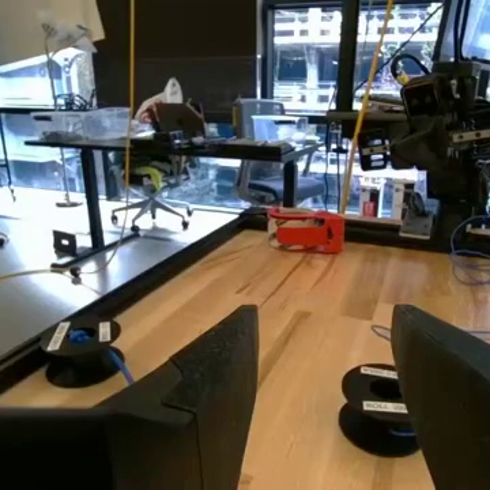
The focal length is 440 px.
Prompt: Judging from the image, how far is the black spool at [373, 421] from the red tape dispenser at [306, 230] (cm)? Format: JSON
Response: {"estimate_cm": 40.8}

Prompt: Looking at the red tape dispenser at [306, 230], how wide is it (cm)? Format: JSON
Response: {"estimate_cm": 6.5}

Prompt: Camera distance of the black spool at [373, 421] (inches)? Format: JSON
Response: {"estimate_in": 12.6}

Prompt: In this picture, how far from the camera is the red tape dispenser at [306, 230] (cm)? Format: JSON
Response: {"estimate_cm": 69.8}

